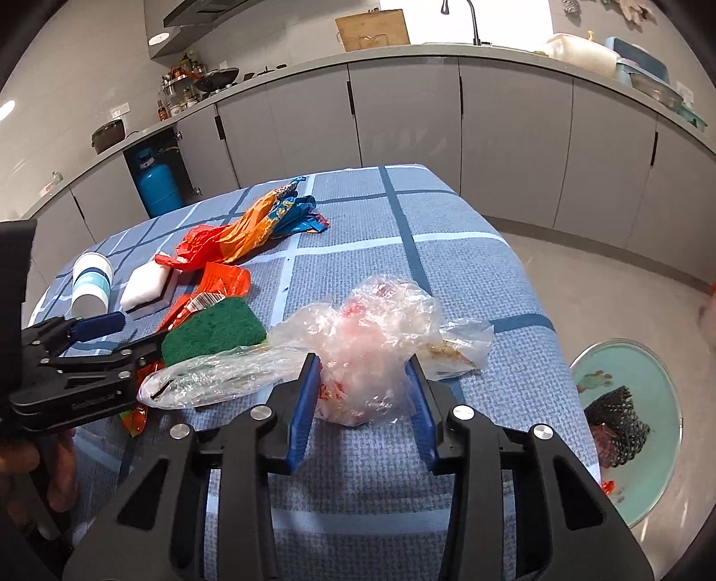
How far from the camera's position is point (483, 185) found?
96.3cm

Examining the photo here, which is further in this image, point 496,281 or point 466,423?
point 496,281

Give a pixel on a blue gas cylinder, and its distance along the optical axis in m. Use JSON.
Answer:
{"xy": [156, 183], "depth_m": 1.370}

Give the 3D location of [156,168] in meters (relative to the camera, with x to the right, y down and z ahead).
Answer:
(-1.366, -0.847, 1.349)

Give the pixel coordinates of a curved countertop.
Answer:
(514, 51)

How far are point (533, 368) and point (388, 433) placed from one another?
90 millimetres

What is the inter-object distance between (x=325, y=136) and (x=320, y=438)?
1.228m

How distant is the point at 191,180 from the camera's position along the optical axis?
5.197 feet

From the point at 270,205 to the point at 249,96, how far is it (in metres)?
1.261

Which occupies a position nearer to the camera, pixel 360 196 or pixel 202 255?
pixel 202 255

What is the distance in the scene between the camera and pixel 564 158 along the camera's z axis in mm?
721

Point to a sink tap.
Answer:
[475,30]

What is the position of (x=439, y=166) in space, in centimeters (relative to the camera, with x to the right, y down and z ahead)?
(31.9, -51.1, 98.7)

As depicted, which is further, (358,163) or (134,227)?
(358,163)

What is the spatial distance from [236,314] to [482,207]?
3.654 feet

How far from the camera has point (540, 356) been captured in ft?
0.446

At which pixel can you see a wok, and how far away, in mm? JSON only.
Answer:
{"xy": [219, 75], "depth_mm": 1151}

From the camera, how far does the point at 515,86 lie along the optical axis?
633 millimetres

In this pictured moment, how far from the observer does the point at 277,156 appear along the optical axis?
1.236m

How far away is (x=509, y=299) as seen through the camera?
0.564 feet

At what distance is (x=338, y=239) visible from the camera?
0.255 m
